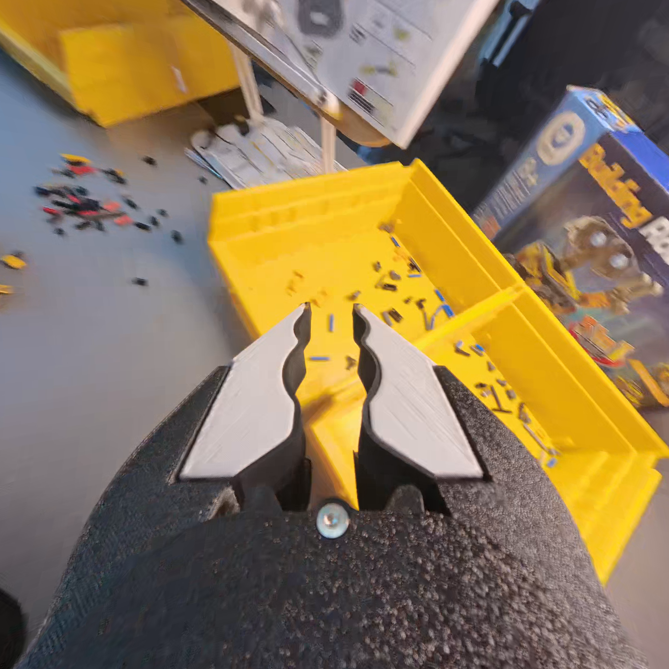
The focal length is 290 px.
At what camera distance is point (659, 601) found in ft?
0.86

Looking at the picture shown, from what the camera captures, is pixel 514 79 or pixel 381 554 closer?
pixel 381 554

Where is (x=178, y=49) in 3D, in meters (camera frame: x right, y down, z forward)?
(-0.214, -0.392, 0.397)

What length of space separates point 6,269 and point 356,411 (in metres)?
0.39

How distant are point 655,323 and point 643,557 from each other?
0.23 m

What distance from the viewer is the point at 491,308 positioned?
0.996ft

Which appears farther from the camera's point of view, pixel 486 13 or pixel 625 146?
pixel 625 146

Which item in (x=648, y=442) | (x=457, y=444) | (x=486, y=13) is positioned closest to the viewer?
(x=457, y=444)

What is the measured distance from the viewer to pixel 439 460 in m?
0.07

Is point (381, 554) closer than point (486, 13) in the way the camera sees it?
Yes

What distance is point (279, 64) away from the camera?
27.3 centimetres

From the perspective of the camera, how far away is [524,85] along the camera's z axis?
1.59 meters

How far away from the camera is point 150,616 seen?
1.60 inches

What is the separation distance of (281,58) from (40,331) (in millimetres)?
349

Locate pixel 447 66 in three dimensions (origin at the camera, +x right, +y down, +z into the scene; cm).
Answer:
(8.8, -20.9, 22.4)

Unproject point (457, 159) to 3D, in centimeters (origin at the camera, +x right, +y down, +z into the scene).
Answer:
(82.6, -117.4, 191.5)

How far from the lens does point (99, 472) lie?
242 mm

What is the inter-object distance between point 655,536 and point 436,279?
0.37 metres

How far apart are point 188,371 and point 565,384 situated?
0.42 m

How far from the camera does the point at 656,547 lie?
285 mm

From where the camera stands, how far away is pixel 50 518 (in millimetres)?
223

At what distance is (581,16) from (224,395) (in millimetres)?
2339

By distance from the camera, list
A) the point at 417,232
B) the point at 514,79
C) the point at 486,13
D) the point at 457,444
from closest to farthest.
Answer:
1. the point at 457,444
2. the point at 486,13
3. the point at 417,232
4. the point at 514,79
